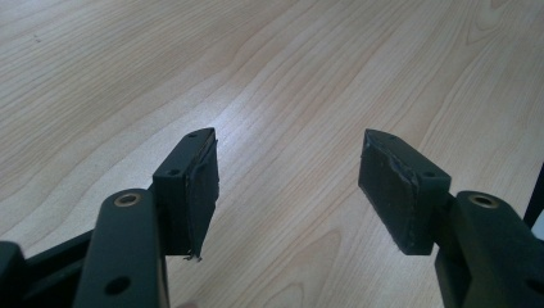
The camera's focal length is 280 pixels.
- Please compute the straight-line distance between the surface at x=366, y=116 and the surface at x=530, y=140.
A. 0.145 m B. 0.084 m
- A
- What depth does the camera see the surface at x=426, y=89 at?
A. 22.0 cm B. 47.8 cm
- A
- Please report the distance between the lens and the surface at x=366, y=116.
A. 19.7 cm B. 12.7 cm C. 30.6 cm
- A
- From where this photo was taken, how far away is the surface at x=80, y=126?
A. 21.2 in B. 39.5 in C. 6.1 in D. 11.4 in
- C
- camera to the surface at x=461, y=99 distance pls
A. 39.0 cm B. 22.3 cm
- B
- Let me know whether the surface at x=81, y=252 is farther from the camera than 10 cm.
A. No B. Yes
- A
